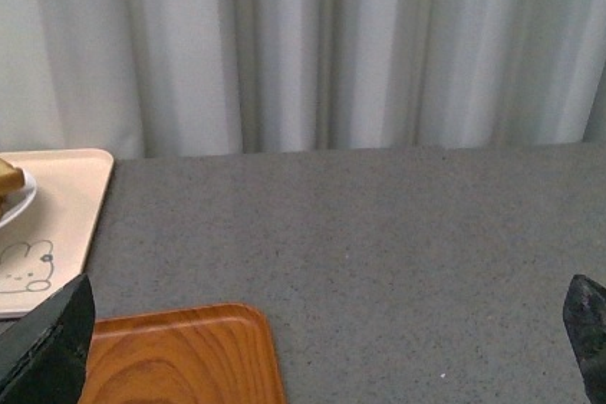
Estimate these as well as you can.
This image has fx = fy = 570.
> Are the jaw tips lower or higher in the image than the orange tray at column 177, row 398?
Higher
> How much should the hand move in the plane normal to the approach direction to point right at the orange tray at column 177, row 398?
75 mm to the left, then 280 mm down
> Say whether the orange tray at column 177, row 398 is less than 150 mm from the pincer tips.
No
